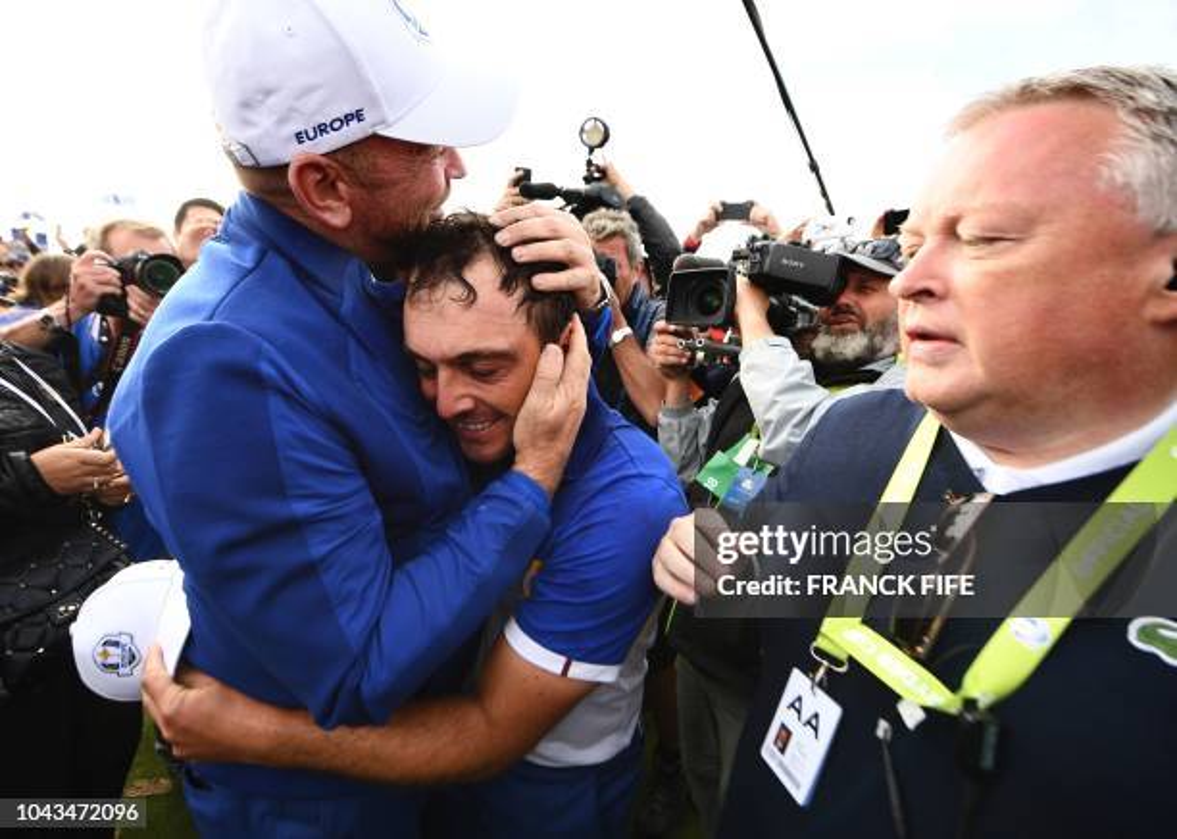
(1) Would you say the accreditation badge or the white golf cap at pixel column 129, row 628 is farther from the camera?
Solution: The white golf cap is the farther one.
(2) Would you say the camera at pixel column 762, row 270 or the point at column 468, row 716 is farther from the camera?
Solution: The camera at pixel column 762, row 270 is the farther one.
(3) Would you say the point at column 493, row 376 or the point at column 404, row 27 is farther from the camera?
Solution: The point at column 493, row 376 is the farther one.
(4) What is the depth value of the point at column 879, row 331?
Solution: About 1228 mm from the camera.
